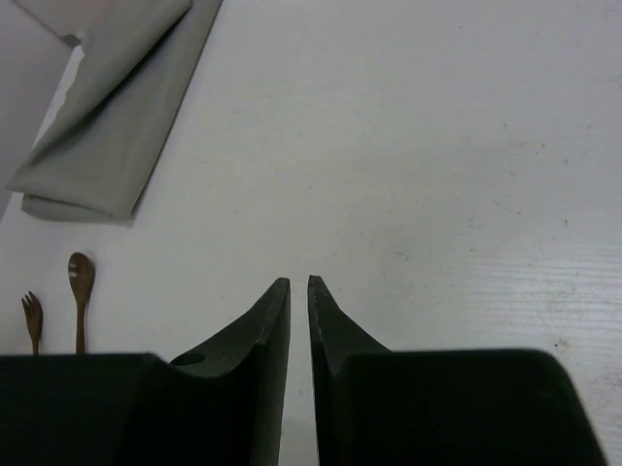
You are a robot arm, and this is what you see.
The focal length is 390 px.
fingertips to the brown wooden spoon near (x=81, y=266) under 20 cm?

No.

